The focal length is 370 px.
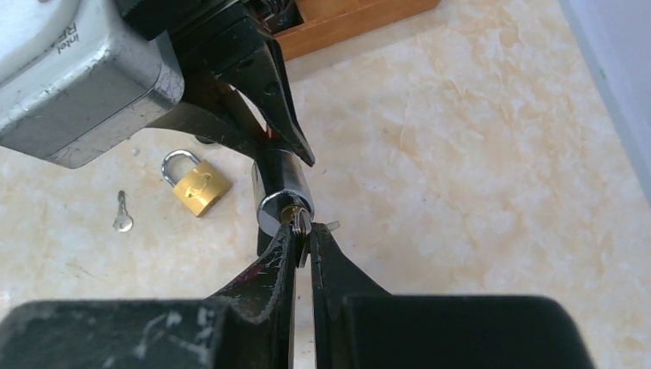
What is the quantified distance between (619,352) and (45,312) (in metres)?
0.495

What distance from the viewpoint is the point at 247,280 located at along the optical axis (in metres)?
0.088

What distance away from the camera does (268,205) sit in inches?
5.93

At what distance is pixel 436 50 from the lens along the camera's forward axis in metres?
0.444

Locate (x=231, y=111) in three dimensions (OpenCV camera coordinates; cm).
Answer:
(-4.8, -3.7, 18.7)

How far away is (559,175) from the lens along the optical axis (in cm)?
41.6

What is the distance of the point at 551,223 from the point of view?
403 millimetres

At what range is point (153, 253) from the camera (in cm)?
37.4

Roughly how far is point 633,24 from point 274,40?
0.450 meters

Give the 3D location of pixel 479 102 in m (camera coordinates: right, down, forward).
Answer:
(0.178, -0.095, 0.431)

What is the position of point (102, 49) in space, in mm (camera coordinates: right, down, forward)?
(-44, -27, 72)

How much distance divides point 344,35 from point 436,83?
121 mm

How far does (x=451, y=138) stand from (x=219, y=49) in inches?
13.39

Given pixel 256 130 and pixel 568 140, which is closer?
pixel 256 130

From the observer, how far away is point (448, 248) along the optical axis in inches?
15.38

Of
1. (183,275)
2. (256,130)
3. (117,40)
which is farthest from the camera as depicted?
(183,275)

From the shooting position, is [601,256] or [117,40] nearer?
[117,40]

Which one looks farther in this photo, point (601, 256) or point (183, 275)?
point (601, 256)

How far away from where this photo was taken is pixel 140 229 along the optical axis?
0.379m

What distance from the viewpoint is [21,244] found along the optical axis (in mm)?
369

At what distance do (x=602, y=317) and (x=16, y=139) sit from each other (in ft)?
1.598

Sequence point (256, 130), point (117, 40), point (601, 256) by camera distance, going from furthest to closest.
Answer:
point (601, 256), point (256, 130), point (117, 40)

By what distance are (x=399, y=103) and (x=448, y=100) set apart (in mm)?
57
